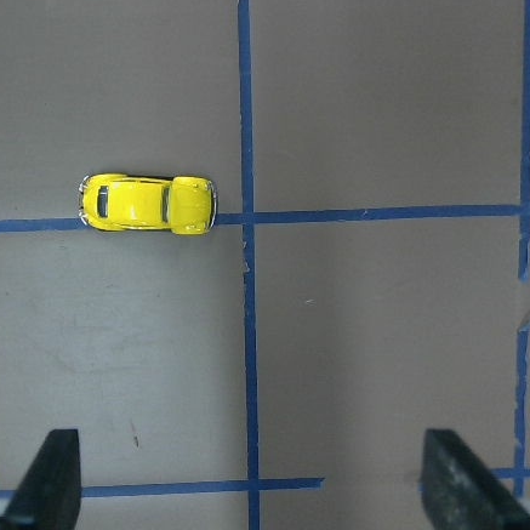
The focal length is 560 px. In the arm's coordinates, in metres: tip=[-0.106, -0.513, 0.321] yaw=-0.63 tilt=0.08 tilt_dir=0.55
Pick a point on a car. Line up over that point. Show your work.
Car: at (115, 201)
Going straight down, the gripper lands at: (209, 292)
Offset right in the image ≈ -0.074 m
Offset up in the image ≈ 0.079 m
Image right, in the arm's axes = (cos(yaw), sin(yaw)) = (cos(-0.63), sin(-0.63)) = (0.808, -0.589)
Image up, in the arm's axes = (-sin(yaw), cos(yaw)) = (0.589, 0.808)
Move = offset right × image right + offset up × image up = -0.074 × (0.808, -0.589) + 0.079 × (0.589, 0.808) = (-0.013, 0.107) m
Goal = tip + move = (-0.106, -0.513) + (-0.013, 0.107) = (-0.119, -0.406) m
Distance to move = √((-0.013)² + 0.107²) = 0.108 m
Lined up to begin with (within 0.02 m)? 0.108 ≥ 0.02, so no
